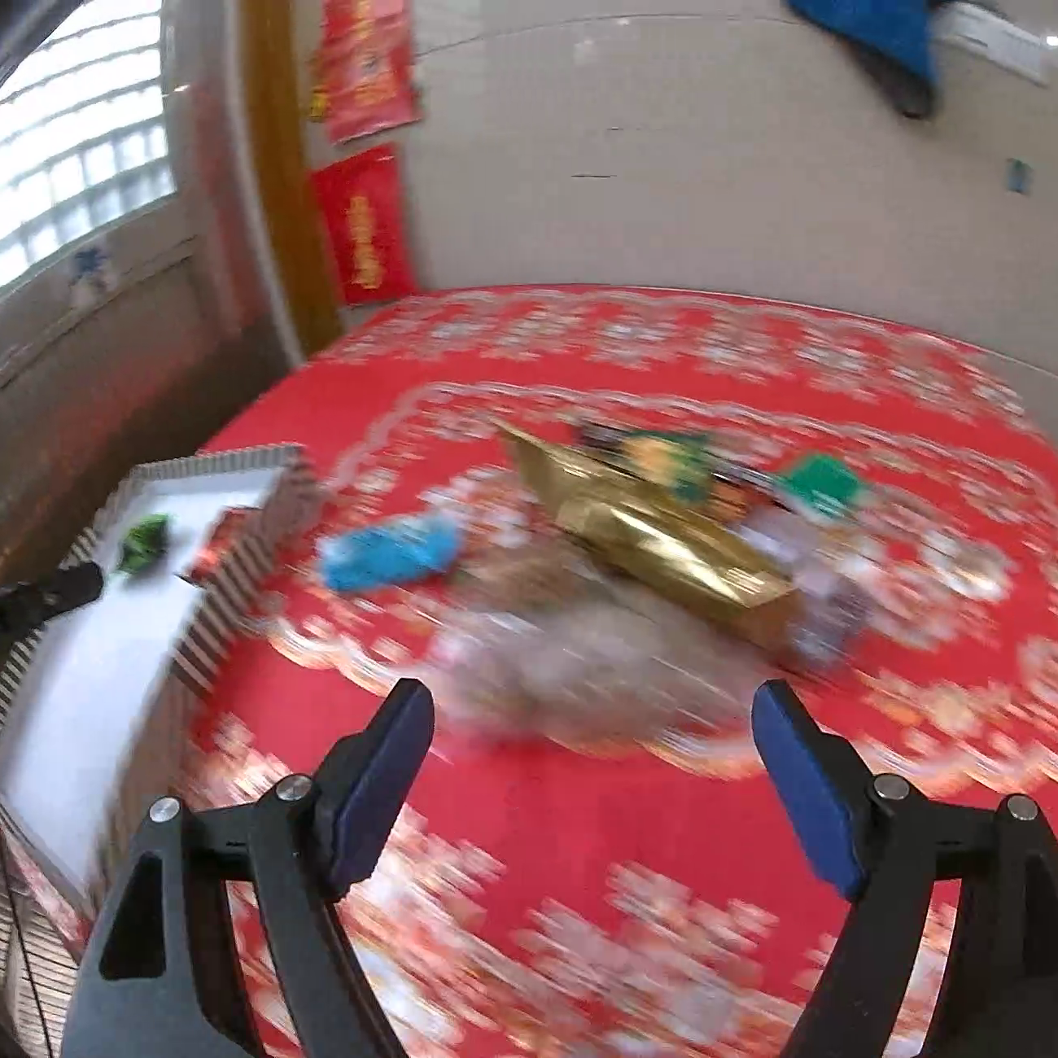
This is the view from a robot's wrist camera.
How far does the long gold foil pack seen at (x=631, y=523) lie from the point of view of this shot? Relative to the camera, the long gold foil pack seen at (x=631, y=523) sits at a depth of 8.3 inches.
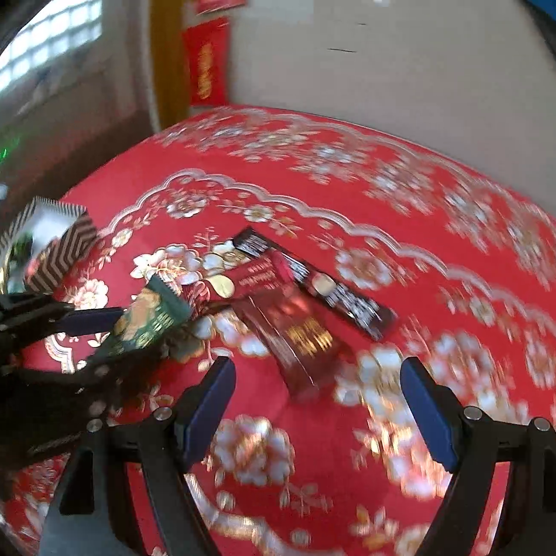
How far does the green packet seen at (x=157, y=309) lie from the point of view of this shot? Relative to the camera, the green packet seen at (x=157, y=309) sits at a depth of 6.1 inches.
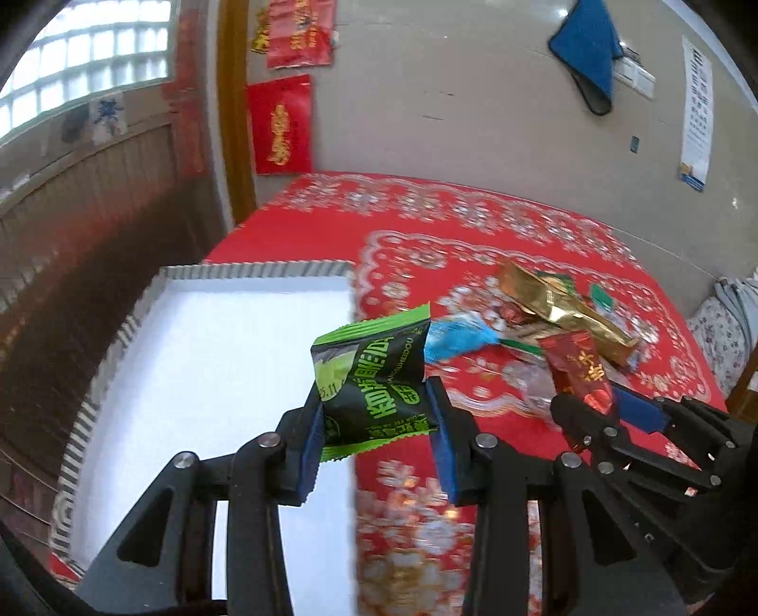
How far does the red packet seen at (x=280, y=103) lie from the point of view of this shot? Relative to the camera, the red packet seen at (x=280, y=103) sits at a depth of 21.3 inches.
